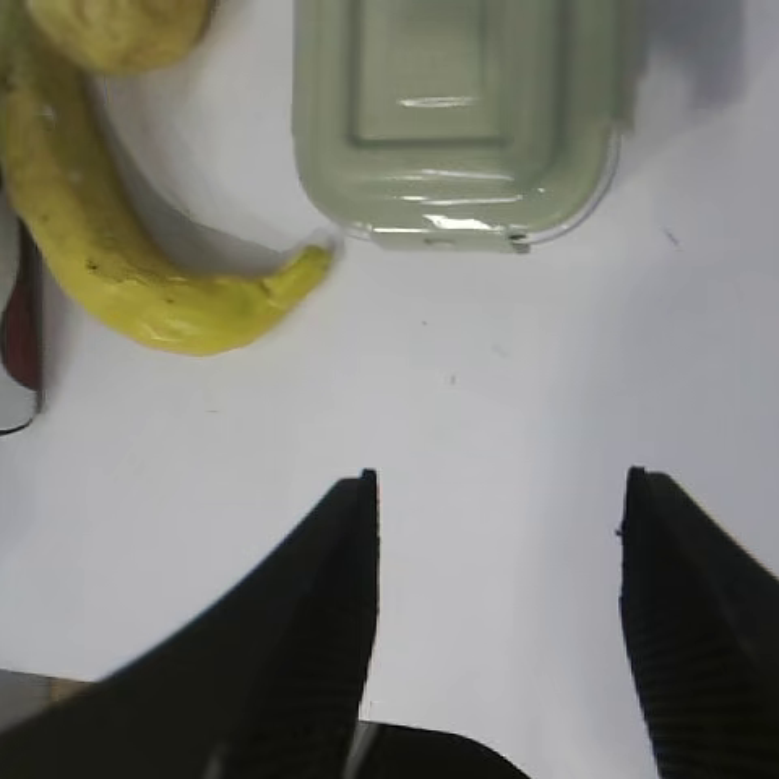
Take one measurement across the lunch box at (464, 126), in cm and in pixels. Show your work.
True span ≈ 10.2 cm
Edge pixels: (292, 126), (627, 126)
Span in pixels = 627 - 292 = 335 px
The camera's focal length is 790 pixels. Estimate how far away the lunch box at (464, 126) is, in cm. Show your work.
Distance = focal length * true span / span in pixels = 790 * 10.2 / 335 = 24.1 cm
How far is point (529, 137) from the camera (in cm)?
21.7
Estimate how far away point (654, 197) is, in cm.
26.6
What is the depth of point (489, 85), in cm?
22.1
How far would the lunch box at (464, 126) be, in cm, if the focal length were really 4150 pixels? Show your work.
Distance = focal length * true span / span in pixels = 4150 * 10.2 / 335 = 126.4 cm
